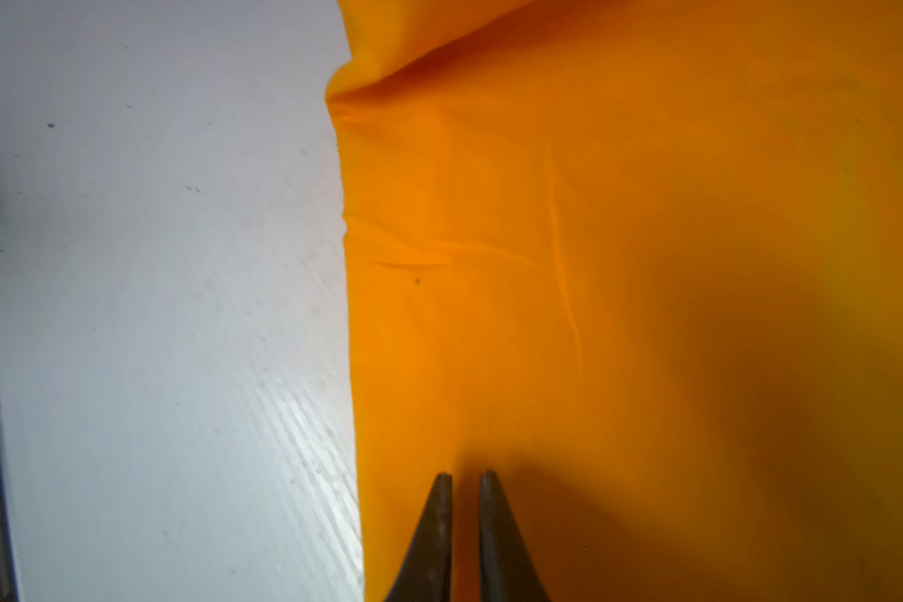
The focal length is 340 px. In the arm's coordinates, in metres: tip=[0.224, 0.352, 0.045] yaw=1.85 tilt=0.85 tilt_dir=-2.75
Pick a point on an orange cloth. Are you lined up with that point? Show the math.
Orange cloth: pixel (648, 185)
Spot straight below the gripper: (475, 474)
Error right in the image ≈ 0.071 m
Error up in the image ≈ 0.097 m
Image right, in the arm's axes = (cos(yaw), sin(yaw)) = (cos(1.85), sin(1.85)) = (-0.276, 0.961)
Image up, in the arm's axes = (-sin(yaw), cos(yaw)) = (-0.961, -0.276)
Move = error right × image right + error up × image up = 0.071 × (-0.276, 0.961) + 0.097 × (-0.961, -0.276) = (-0.113, 0.041) m
New position = tip + move = (0.224, 0.352) + (-0.113, 0.041) = (0.111, 0.393) m
Distance to move = √((-0.113)² + 0.041²) = 0.120 m
Lined up (within 0.02 m)? 0.120 ≥ 0.02, so no
